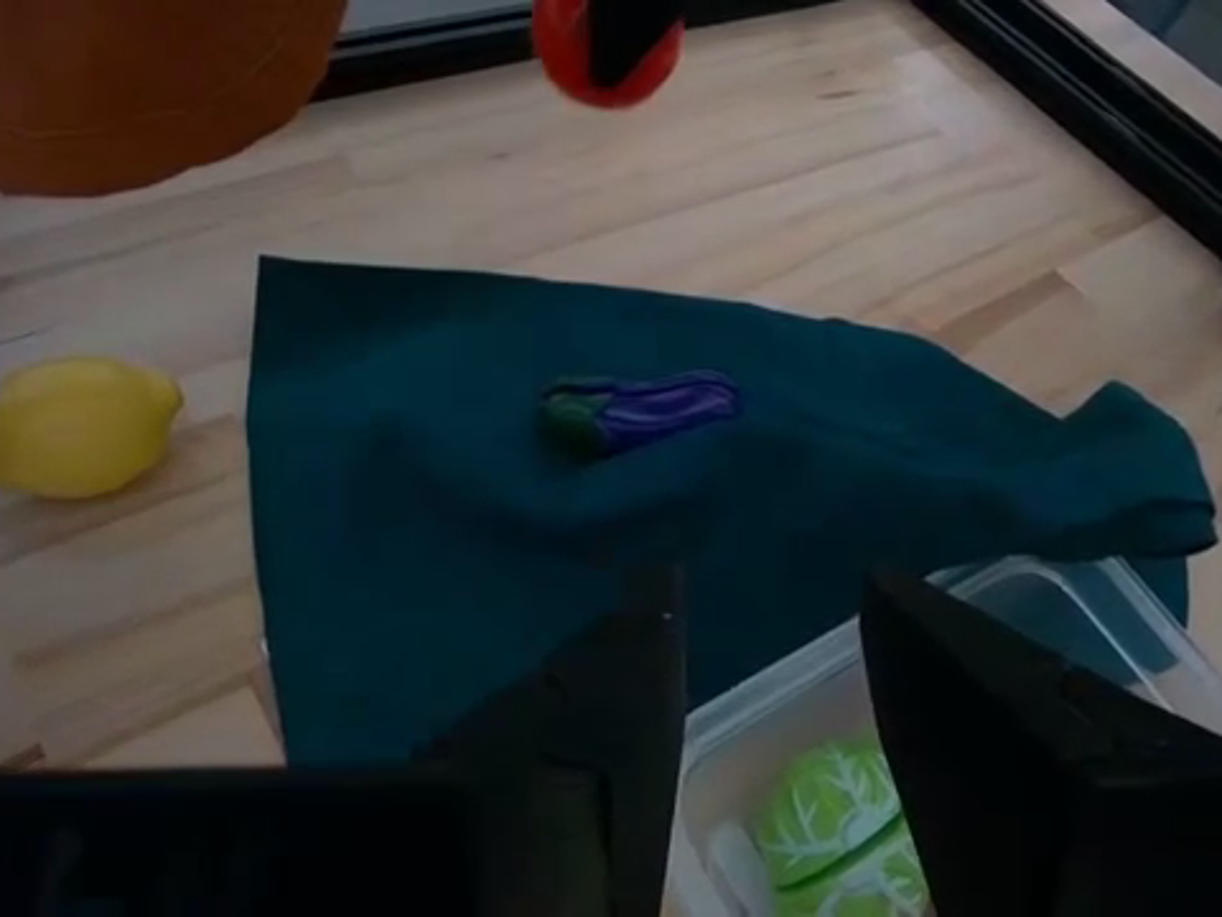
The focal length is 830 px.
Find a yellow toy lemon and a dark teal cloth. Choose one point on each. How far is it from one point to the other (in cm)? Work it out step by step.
Yellow toy lemon: at (64, 436), depth ≈ 24.1 cm
Dark teal cloth: at (444, 538), depth ≈ 27.7 cm
Offset in the image plane ≈ 10.7 cm
Depth offset = 27.7 - 24.1 = 3.6 cm
Total distance = √(offset in the image plane² + depth offset²) = √(10.7² + 3.6²) = 11.3 cm
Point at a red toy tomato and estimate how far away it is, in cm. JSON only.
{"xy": [568, 39], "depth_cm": 28.9}
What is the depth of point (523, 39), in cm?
43.8
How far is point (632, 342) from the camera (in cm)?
34.3
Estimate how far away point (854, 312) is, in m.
0.391
